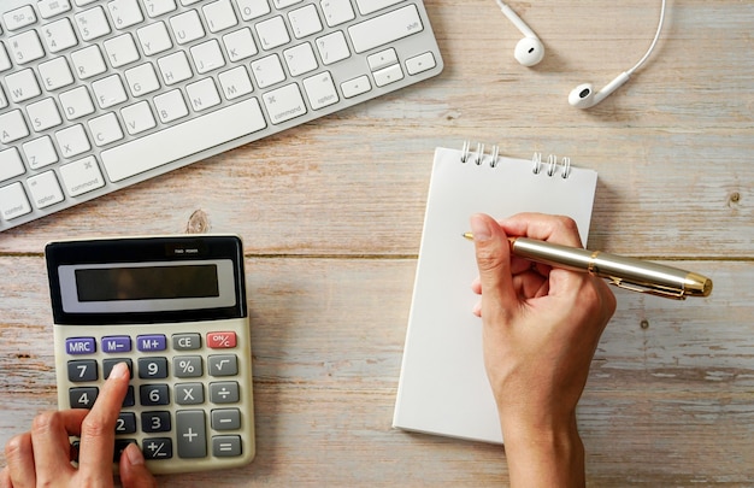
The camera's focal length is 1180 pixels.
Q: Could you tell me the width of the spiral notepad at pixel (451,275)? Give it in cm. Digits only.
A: 9.4
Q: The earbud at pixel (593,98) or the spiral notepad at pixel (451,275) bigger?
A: spiral notepad
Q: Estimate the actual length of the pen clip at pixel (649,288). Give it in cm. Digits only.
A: 3.8
